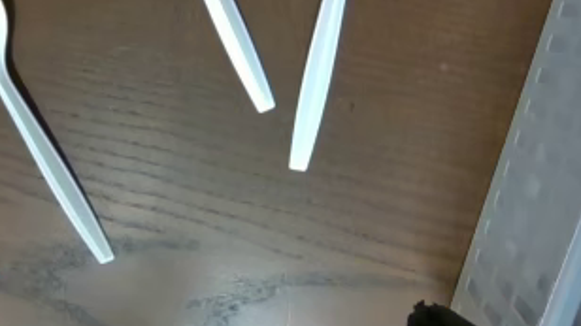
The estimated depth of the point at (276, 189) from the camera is 28.2 centimetres.
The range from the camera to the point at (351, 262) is 29.6 centimetres.
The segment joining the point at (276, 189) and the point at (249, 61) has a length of 6.0 centimetres.
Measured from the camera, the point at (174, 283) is 28.9 centimetres away.
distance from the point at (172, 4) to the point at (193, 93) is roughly 3.9 centimetres
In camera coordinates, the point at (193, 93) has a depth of 26.5 centimetres.
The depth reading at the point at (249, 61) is 26.3 centimetres.
